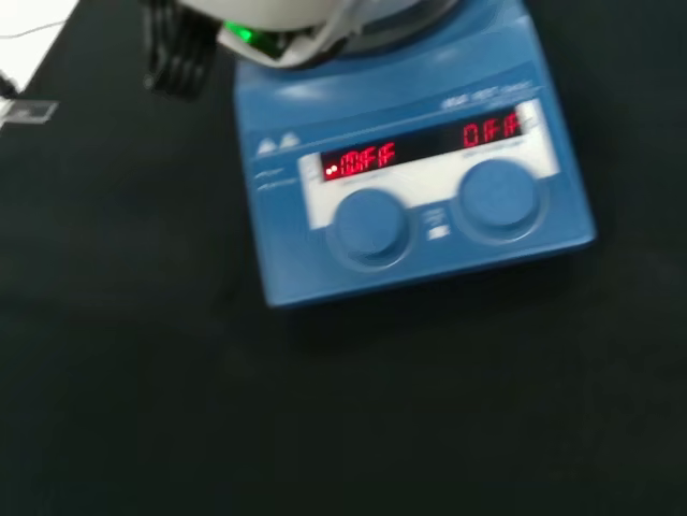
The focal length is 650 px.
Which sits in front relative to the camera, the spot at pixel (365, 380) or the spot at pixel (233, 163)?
the spot at pixel (365, 380)

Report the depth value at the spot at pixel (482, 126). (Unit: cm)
approx. 32.0 centimetres

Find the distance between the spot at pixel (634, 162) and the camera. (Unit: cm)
approx. 34.9 centimetres

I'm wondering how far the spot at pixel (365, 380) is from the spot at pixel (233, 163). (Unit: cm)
approx. 16.9 centimetres

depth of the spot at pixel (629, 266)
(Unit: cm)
approx. 31.9 centimetres

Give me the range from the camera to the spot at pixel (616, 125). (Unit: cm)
approx. 36.4 centimetres

